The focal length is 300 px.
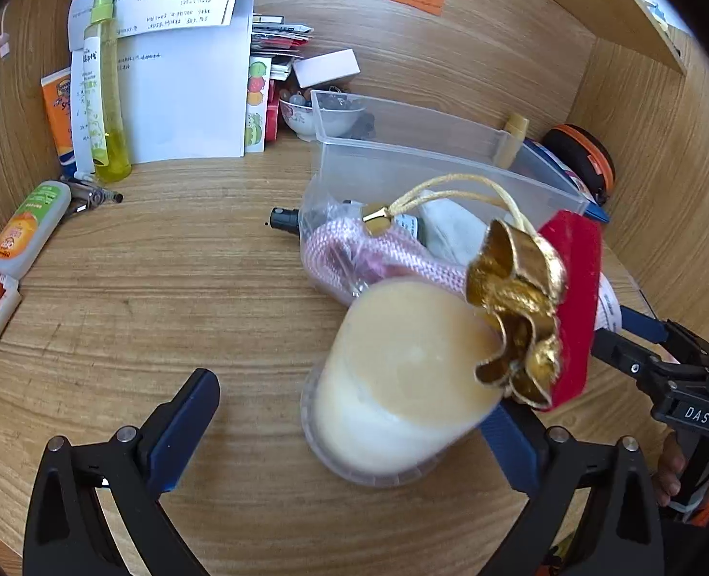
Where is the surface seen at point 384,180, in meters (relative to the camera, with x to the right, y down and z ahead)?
(0.020, -0.070, 0.185)

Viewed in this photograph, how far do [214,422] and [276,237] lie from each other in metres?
0.130

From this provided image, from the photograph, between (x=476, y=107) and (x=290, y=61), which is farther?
(x=476, y=107)

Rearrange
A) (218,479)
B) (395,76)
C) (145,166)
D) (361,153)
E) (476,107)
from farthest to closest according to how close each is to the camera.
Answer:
(476,107) > (395,76) > (145,166) > (361,153) > (218,479)

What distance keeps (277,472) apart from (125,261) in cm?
16.4

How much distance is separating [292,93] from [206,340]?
0.285 m

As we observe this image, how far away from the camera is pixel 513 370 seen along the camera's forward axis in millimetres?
69

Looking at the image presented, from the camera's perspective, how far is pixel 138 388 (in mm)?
109

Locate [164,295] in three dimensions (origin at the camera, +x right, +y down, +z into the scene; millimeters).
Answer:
(-111, 4, 148)

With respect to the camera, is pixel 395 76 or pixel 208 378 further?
pixel 395 76

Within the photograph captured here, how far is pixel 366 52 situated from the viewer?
0.310 meters

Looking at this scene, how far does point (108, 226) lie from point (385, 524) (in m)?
0.267

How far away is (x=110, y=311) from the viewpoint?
0.130 metres

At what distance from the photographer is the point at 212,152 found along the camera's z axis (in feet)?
0.866

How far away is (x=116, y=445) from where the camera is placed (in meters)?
0.052

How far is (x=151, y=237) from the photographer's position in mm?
175

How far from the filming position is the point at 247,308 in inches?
6.14
